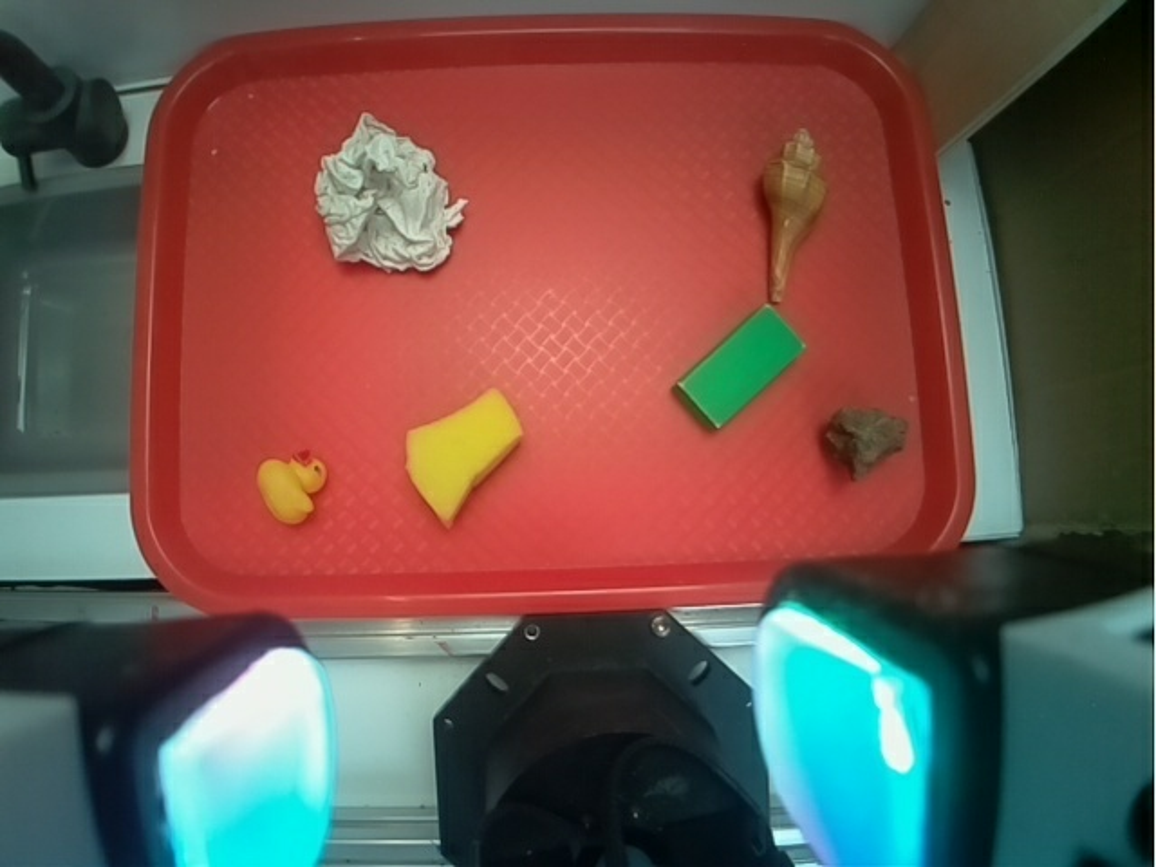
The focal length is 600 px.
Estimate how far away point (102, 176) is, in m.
0.307
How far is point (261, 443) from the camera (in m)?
0.290
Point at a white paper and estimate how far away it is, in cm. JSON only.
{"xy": [383, 197], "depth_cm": 28.6}
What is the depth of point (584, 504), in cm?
29.0
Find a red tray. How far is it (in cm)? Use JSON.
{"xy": [596, 540], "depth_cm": 28.8}
